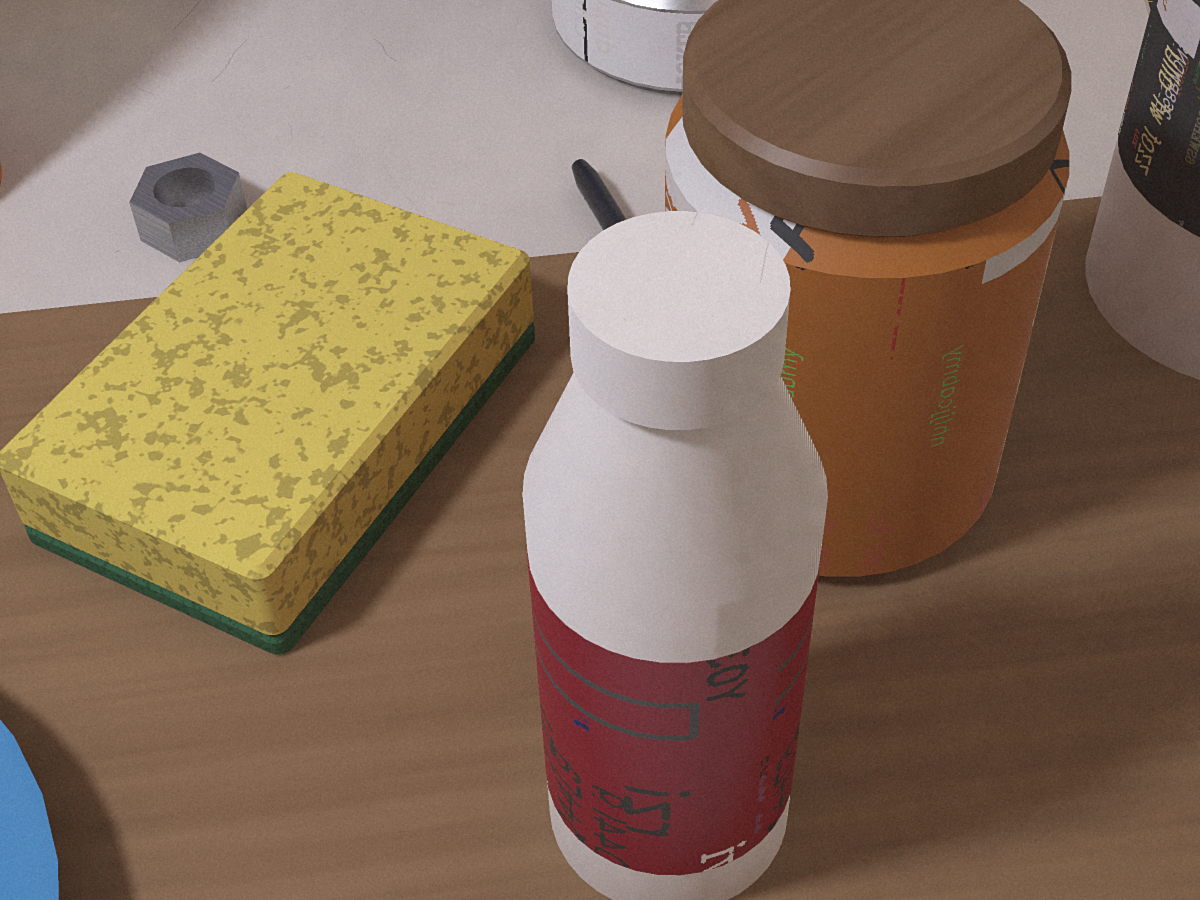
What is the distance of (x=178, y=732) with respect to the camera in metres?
0.339

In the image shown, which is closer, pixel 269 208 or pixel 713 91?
pixel 713 91

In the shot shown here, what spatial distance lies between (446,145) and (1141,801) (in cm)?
26.0

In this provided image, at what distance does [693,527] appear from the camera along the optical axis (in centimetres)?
23.3

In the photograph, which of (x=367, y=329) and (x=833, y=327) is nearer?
(x=833, y=327)

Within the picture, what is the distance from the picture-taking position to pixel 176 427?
0.356 m

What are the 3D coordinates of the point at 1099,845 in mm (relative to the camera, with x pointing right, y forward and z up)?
(96, 317, -76)

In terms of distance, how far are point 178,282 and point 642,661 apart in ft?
0.612

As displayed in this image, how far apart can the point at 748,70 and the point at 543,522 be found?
0.332 feet

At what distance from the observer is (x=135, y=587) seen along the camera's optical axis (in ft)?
1.183

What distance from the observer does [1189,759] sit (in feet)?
1.081

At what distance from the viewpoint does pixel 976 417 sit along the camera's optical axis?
0.328m

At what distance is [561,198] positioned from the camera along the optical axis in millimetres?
453

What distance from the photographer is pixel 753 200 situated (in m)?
0.293

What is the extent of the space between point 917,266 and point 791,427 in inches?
2.56

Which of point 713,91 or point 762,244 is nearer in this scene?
point 762,244

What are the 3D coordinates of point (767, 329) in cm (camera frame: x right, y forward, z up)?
(2.2, 21.7, 1.6)
